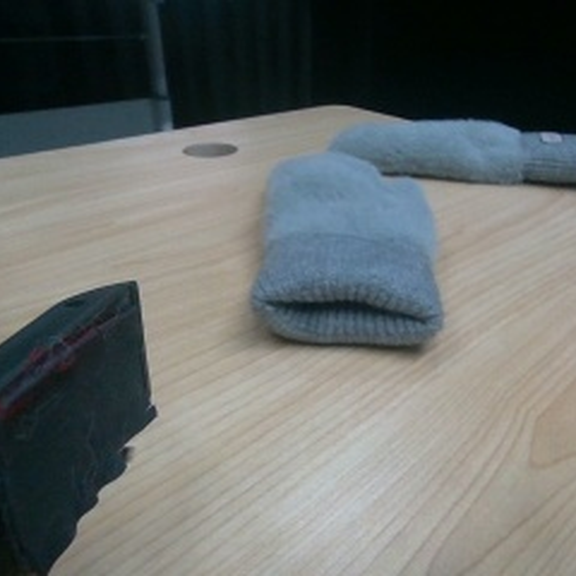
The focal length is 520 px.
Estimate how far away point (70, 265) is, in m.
0.281
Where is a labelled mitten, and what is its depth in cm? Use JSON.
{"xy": [344, 284], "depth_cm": 21.3}
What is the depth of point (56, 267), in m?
0.279
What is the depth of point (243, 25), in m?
1.174
